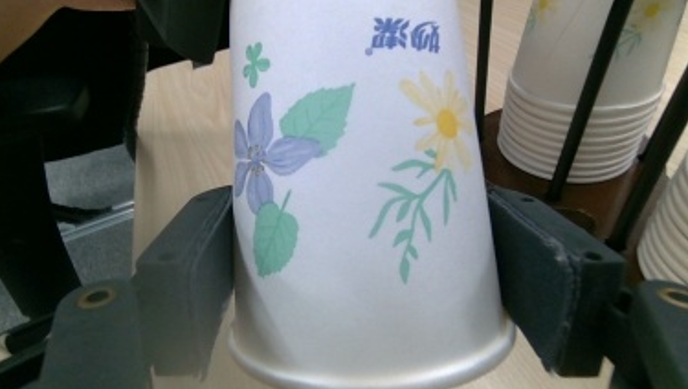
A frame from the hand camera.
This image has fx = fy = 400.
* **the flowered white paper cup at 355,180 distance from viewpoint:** 6 cm
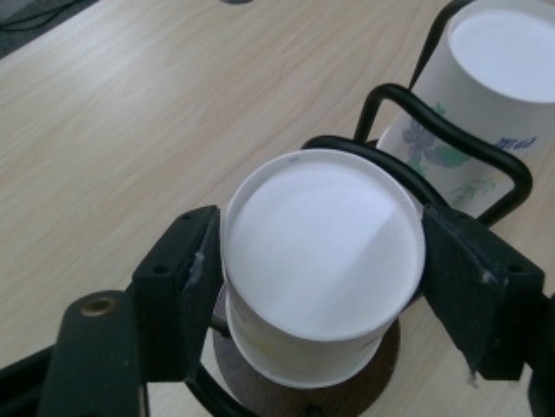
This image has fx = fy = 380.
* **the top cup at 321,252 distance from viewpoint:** 8 cm
